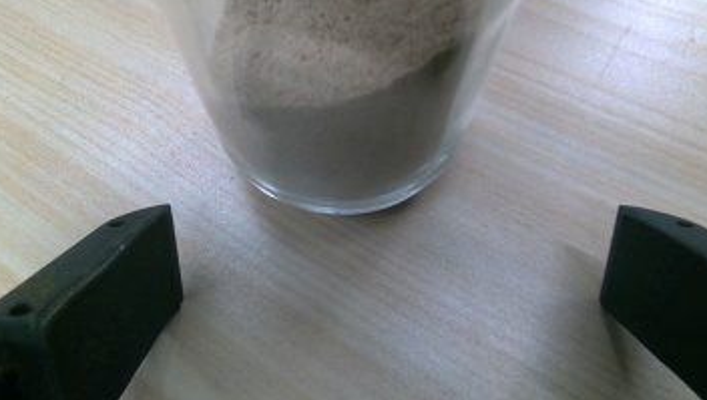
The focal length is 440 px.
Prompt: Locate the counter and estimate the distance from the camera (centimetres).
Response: (x=47, y=93), 11 cm

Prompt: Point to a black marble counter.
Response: not in the image

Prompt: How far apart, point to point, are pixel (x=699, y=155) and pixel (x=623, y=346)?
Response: 5 cm

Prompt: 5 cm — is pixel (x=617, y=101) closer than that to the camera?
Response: no

